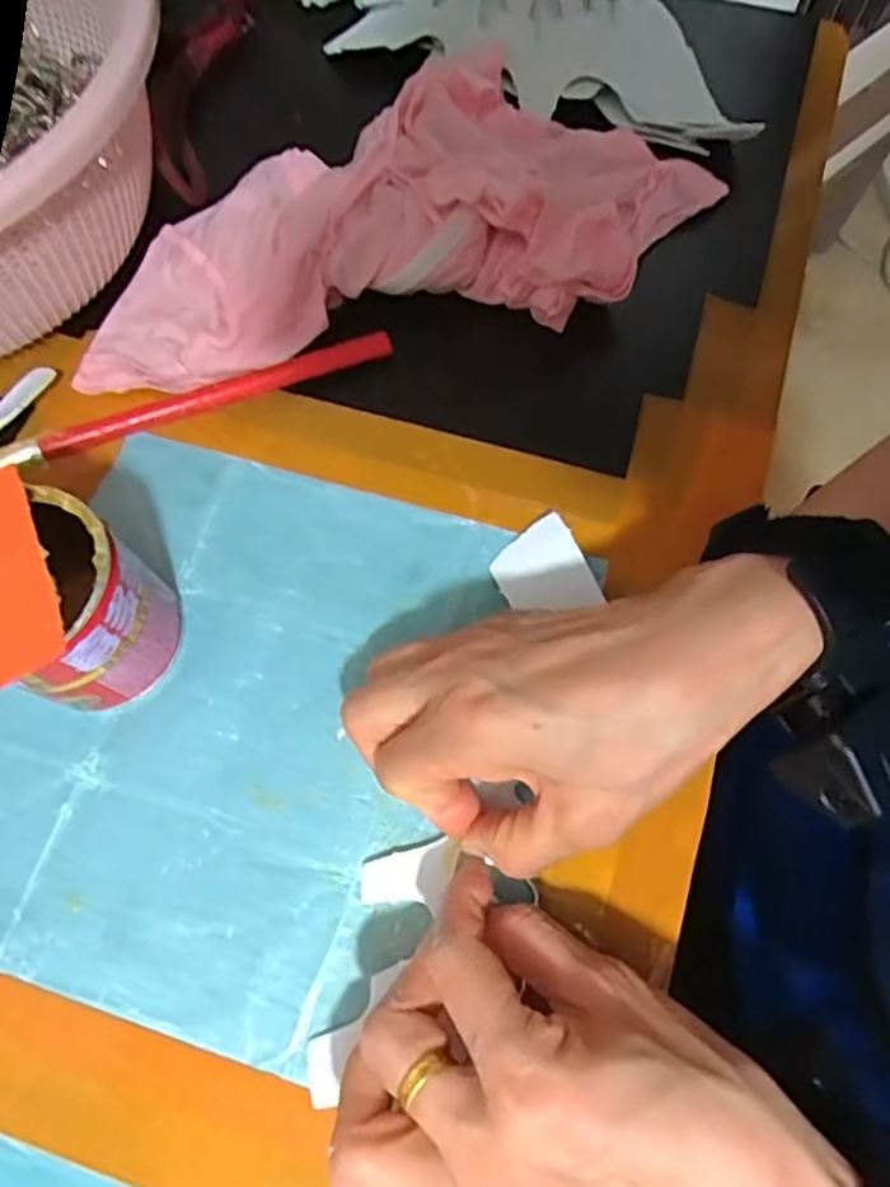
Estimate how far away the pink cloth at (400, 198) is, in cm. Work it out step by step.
Endpoints: (127, 285), (726, 190)
True size ~ 30.6 cm
Size in pixels = sqrt((726 - 127)**2 + (285 - 190)**2) = 606 px
Focal length ~ 720 px
Depth = focal length * true size / size in pixels = 720 * 30.6 / 606 = 36.4 cm
